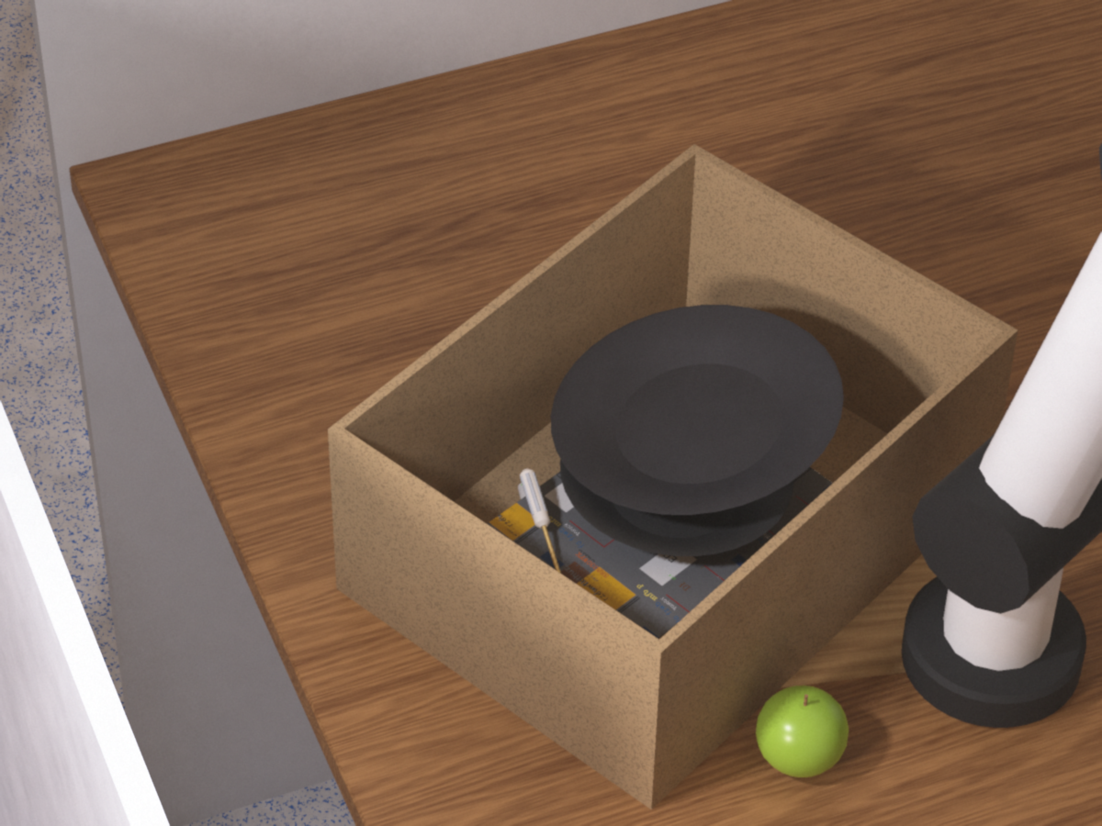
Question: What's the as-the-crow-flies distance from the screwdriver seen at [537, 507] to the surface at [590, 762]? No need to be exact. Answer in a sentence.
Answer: They're about 0.2 m apart.

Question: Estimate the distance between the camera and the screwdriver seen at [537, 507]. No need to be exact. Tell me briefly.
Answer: 2.3 m, roughly.

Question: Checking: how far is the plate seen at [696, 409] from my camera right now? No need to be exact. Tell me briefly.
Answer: Approximately 2.3 m.

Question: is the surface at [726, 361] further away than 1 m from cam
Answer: yes

